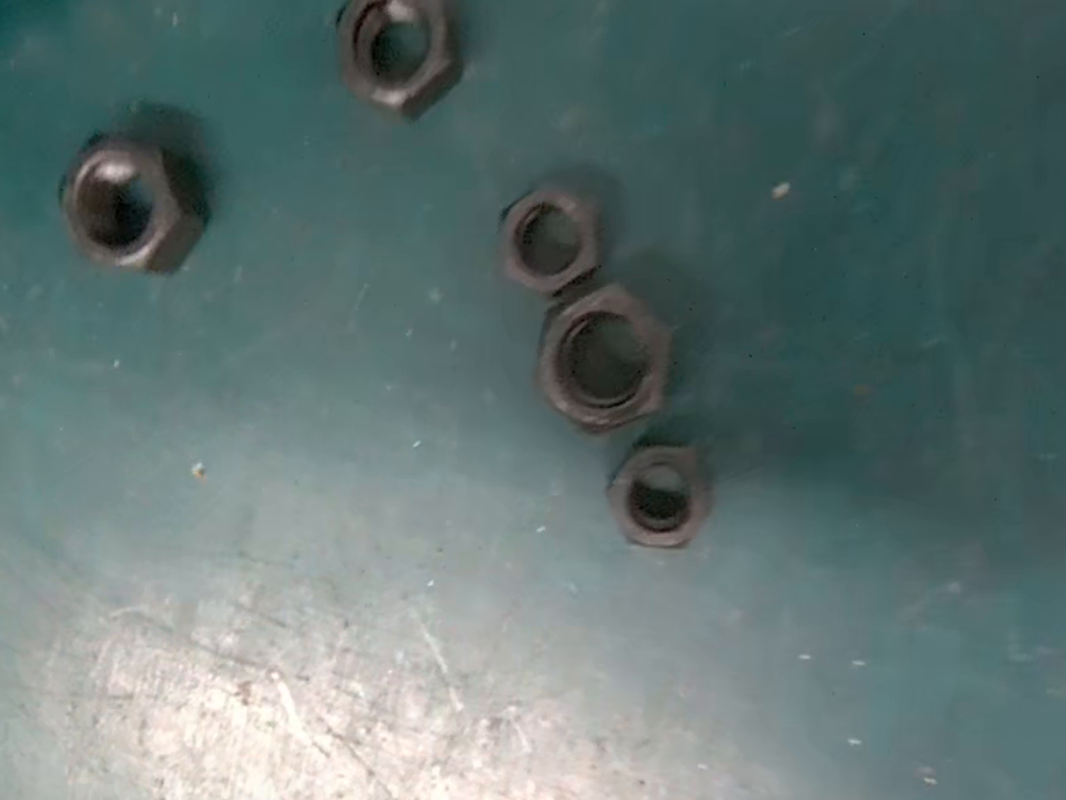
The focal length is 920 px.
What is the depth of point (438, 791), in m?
0.194
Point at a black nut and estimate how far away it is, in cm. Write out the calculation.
Pixel: (400, 38)
Edges: (339, 58), (454, 33)
Size in pixels = sqrt((454 - 339)**2 + (58 - 33)**2) = 118 px
Real size ~ 2.2 cm
Depth = focal length * real size / size in pixels = 920 * 2.2 / 118 = 17.2 cm
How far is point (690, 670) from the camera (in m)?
0.182
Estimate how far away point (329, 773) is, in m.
0.198
